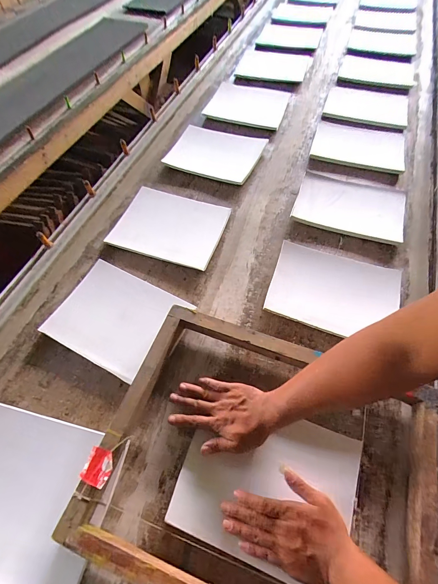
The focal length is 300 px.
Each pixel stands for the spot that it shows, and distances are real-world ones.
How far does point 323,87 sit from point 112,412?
122.5 cm

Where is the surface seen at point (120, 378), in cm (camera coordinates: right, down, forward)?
(-18.8, 16.5, 57.2)

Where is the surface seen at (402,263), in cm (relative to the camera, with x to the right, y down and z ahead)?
(42.1, -6.5, 68.6)

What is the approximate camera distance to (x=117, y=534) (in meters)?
0.452

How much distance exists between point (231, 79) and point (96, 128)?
68.9 cm

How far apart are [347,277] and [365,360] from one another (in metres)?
0.354

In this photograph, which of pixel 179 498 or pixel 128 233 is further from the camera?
pixel 128 233

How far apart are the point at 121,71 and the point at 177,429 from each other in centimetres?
136.0

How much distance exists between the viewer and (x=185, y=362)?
59.9cm

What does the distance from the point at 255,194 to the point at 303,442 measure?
0.598 meters

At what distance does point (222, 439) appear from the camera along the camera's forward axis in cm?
49.3

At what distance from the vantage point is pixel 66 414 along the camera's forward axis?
1.792 feet

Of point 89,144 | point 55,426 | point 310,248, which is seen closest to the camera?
point 55,426

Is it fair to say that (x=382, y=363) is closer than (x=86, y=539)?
Yes

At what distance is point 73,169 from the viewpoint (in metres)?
1.367

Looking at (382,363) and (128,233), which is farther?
(128,233)

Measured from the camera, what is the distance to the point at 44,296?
0.675 metres

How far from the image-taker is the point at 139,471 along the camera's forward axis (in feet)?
1.634

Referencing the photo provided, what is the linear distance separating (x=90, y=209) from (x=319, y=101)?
83.7 centimetres

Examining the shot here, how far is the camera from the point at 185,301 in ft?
2.136

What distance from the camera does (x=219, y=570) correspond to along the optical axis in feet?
1.422

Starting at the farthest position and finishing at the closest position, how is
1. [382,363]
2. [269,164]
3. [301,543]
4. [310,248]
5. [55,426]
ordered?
[269,164] > [310,248] > [55,426] > [301,543] > [382,363]

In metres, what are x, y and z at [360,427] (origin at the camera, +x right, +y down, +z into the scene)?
(0.244, 0.234, 0.517)
